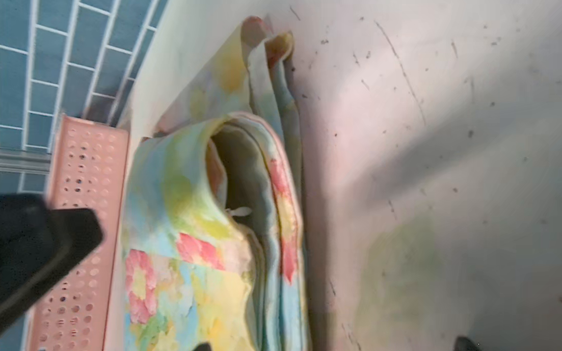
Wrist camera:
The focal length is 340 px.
Depth estimate for the spot at column 476, row 323, please. Tell me briefly. -> 91 millimeters or so.
Find the real distance, not the image one, between the spot at column 381, row 194 and the spot at column 183, row 260. Tell me briefly. -> Around 121 millimeters, point to point.
Between the spot at column 476, row 323 and the spot at column 42, row 50, how far is it? Tell me briefly. -> 643 millimeters
Tell me the distance from the camera to the spot at column 183, row 260. Tell me briefly. -> Approximately 198 millimeters.
